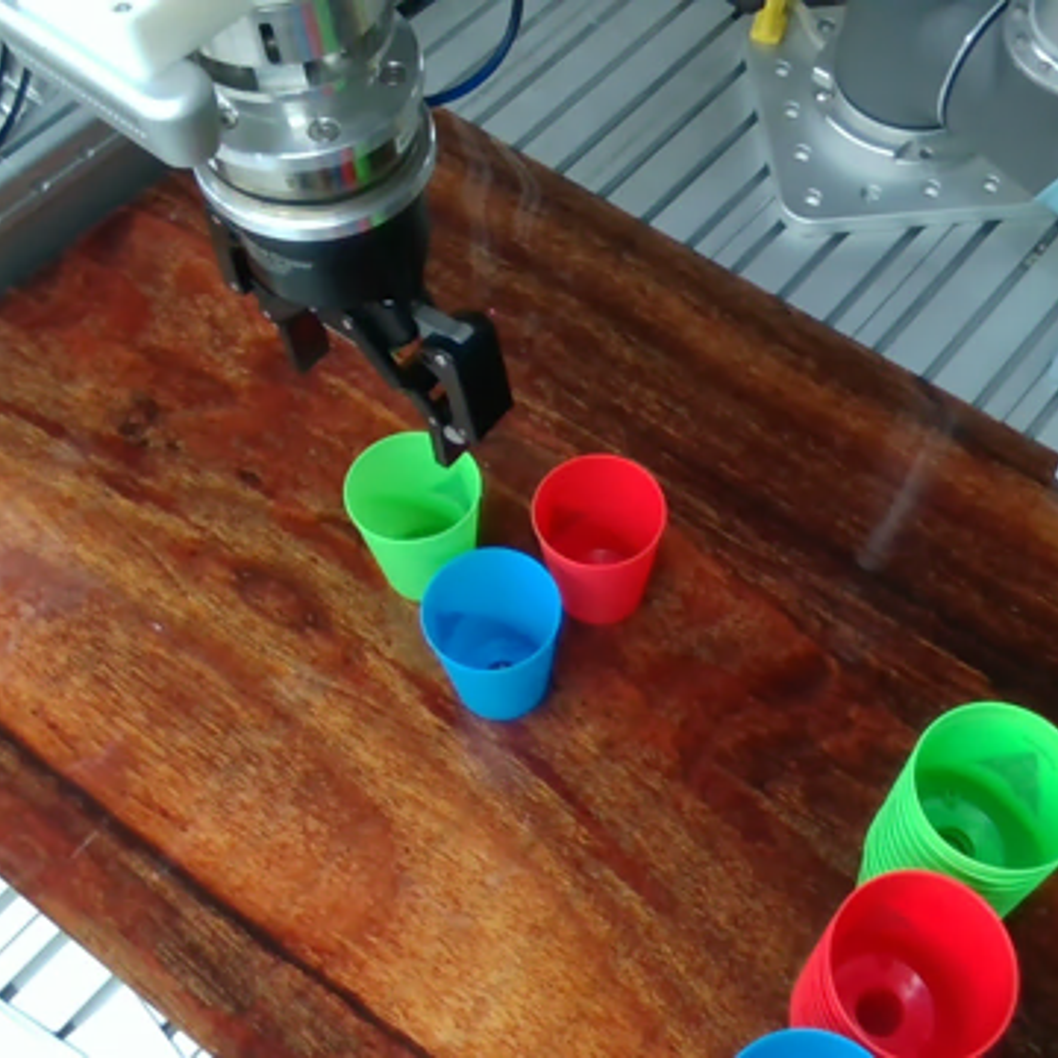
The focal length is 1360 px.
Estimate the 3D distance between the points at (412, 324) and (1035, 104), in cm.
49.0
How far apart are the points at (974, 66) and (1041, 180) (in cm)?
8.8
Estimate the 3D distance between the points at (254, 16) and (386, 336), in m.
0.163
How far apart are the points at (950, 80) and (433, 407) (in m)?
0.507
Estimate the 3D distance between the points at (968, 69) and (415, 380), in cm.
50.9
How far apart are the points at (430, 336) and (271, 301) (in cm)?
9.1
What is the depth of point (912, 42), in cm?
92.2
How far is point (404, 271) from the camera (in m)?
0.535
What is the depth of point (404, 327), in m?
0.552
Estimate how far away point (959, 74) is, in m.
0.905
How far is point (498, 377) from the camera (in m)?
0.573
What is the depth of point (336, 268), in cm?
51.4
